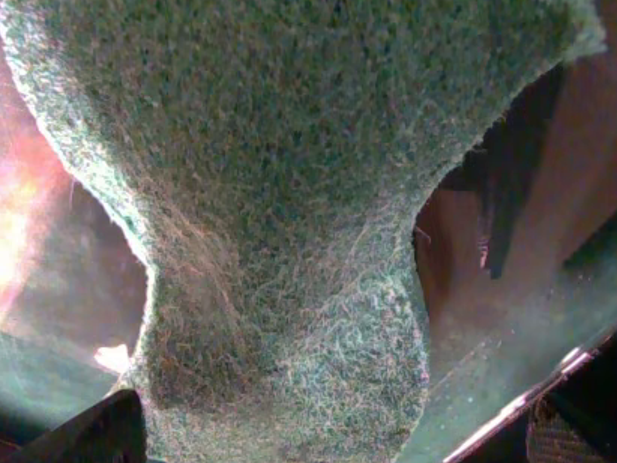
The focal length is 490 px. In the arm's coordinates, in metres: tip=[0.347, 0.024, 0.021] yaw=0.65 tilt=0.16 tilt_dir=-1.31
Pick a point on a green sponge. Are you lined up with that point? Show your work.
Green sponge: pixel (288, 200)
Where the gripper would land: (331, 414)
Error right in the image ≈ -0.005 m
Error up in the image ≈ 0.051 m
Image right, in the arm's axes = (cos(yaw), sin(yaw)) = (cos(0.65), sin(0.65)) = (0.796, 0.605)
Image up, in the arm's axes = (-sin(yaw), cos(yaw)) = (-0.605, 0.796)
Move = error right × image right + error up × image up = -0.005 × (0.796, 0.605) + 0.051 × (-0.605, 0.796) = (-0.035, 0.038) m
Target = tip + move = (0.347, 0.024) + (-0.035, 0.038) = (0.312, 0.062) m
Length of the move = √((-0.035)² + 0.038²) = 0.052 m
Lined up (within 0.02 m)? 0.052 ≥ 0.02, so no
